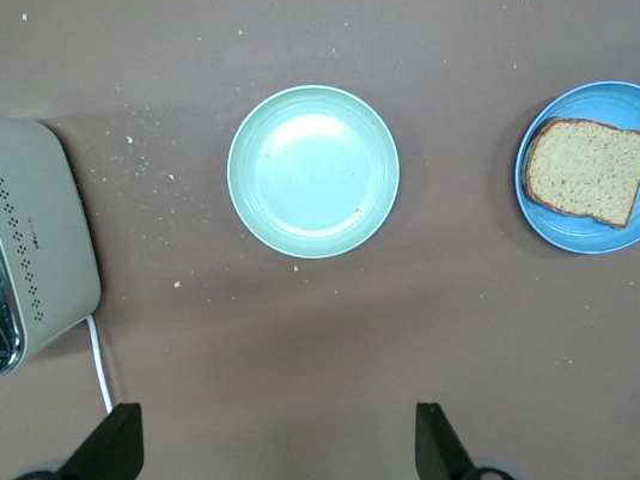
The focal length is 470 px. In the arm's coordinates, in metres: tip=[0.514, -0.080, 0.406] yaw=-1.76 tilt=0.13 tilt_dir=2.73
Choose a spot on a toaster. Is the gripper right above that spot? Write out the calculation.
Toaster: pixel (10, 261)
Spot straight below the gripper: (310, 218)
Offset right in the picture ~ -0.262 m
Offset up in the picture ~ -0.005 m
Picture right, in the arm's axes = (cos(yaw), sin(yaw)) = (cos(-1.76), sin(-1.76)) = (-0.188, -0.982)
Picture up, in the arm's axes = (-sin(yaw), cos(yaw)) = (0.982, -0.188)
Move = offset right * picture right + offset up * picture up = -0.262 * (-0.188, -0.982) + (-0.005) * (0.982, -0.188) = (0.044, 0.258) m
New position = tip + move = (0.514, -0.080) + (0.044, 0.258) = (0.558, 0.178) m
Distance to move = sqrt(0.044**2 + 0.258**2) = 0.262 m
Lined up (within 0.02 m)? 0.262 >= 0.02, so no
